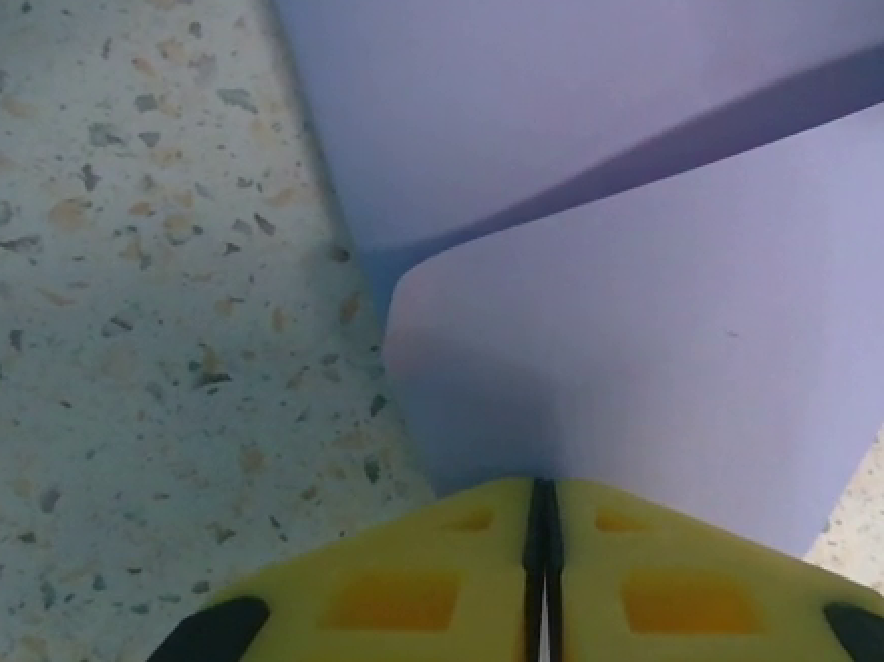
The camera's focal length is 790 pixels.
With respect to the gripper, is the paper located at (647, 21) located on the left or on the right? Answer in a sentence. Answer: That's right.
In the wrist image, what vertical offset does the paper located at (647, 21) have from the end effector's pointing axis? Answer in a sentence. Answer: Move 52 millimetres up.
